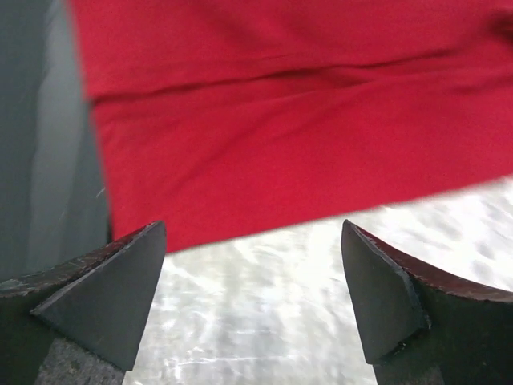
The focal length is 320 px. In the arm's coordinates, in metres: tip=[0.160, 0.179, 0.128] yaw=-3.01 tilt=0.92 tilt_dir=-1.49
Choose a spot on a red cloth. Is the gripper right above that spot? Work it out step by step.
Red cloth: pixel (250, 116)
Where the gripper would land: (248, 218)
Error right in the image ≈ 0.001 m
Error up in the image ≈ 0.087 m
Image right, in the arm's axes = (cos(yaw), sin(yaw)) = (cos(-3.01), sin(-3.01)) = (-0.991, -0.131)
Image up, in the arm's axes = (-sin(yaw), cos(yaw)) = (0.131, -0.991)
Move = error right * image right + error up * image up = 0.001 * (-0.991, -0.131) + 0.087 * (0.131, -0.991) = (0.010, -0.086) m
New position = tip + move = (0.160, 0.179) + (0.010, -0.086) = (0.170, 0.093) m
Distance to move = sqrt(0.010^2 + (-0.086)^2) = 0.087 m
Lined up (within 0.02 m)? 0.087 >= 0.02, so no
